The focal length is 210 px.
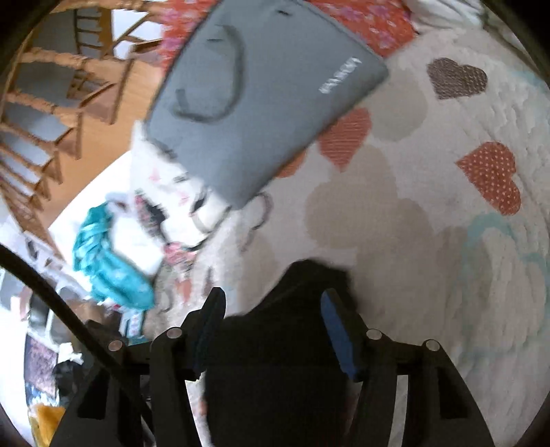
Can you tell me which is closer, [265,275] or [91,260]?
[265,275]

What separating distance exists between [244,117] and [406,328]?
0.333 m

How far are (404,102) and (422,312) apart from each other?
0.660ft

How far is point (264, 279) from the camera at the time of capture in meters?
0.265

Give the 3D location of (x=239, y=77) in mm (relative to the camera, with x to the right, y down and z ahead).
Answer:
(-48, -239, 249)

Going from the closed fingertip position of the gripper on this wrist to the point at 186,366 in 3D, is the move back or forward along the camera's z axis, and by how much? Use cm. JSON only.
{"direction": "back", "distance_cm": 6.7}

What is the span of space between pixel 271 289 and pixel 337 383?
140 millimetres

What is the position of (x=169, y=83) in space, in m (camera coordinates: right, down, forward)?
(-0.179, -0.270, 0.265)

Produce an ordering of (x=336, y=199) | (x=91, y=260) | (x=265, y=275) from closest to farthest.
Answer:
(x=336, y=199), (x=265, y=275), (x=91, y=260)

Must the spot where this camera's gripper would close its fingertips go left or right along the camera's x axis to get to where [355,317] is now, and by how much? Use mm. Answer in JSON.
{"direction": "right", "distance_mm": 38}

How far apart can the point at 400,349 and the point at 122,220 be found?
92.5 cm

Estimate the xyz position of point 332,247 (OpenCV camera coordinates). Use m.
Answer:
(0.057, 0.010, 0.191)

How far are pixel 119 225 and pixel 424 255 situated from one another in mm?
924

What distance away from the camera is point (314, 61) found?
7.95 inches

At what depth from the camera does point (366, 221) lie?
169 mm

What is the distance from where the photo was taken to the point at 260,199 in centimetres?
35.5

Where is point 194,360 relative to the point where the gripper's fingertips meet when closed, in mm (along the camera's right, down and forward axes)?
(-30, 10, -64)

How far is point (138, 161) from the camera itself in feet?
1.453

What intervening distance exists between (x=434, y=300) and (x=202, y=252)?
1.728ft

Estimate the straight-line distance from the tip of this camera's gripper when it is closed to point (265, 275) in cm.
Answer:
13.8

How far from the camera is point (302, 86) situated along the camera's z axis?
0.759 ft

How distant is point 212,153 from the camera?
350 mm

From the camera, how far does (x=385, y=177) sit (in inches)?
6.42

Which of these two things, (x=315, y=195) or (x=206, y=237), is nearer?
(x=315, y=195)

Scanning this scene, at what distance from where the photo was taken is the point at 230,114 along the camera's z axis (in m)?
0.292

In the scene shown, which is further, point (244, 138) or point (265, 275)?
point (244, 138)

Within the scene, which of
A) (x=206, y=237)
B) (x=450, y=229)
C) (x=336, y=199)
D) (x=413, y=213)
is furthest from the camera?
(x=206, y=237)
